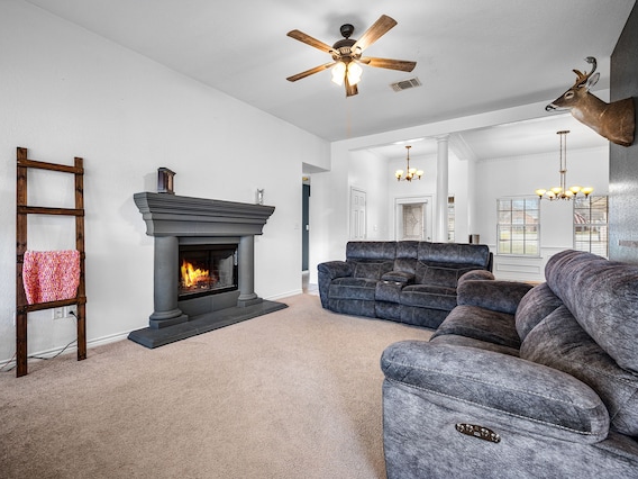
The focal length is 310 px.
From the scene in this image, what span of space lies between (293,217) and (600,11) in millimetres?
4163

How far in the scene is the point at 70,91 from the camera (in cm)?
272

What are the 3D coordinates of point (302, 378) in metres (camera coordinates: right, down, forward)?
(-0.12, 1.02, 2.29)

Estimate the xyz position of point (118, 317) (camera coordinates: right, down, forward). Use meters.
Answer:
(-2.00, 0.78, 3.05)

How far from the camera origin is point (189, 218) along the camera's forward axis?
136 inches

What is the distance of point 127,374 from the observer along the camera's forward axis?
231 cm

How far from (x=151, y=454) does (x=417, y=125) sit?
561 cm

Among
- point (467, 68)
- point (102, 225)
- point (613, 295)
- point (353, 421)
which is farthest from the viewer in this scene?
point (467, 68)

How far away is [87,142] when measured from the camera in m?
2.83

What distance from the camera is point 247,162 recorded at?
4489 millimetres

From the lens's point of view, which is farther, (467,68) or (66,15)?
(467,68)

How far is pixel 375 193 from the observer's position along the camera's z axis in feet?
25.6

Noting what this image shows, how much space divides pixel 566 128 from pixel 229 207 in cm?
598

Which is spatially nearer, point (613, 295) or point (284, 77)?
point (613, 295)

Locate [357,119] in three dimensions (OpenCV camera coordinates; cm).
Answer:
(63, -197, 515)

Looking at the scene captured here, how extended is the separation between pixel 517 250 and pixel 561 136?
2.71 meters

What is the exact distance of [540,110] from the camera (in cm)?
451

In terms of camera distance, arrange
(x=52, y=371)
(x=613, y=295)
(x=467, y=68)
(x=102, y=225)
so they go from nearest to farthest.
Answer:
1. (x=613, y=295)
2. (x=52, y=371)
3. (x=102, y=225)
4. (x=467, y=68)

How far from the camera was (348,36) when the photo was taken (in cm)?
289

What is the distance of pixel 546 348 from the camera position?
127 centimetres

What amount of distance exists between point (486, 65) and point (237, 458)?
4256mm

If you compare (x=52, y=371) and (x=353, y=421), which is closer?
(x=353, y=421)

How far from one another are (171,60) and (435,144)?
5.41 m
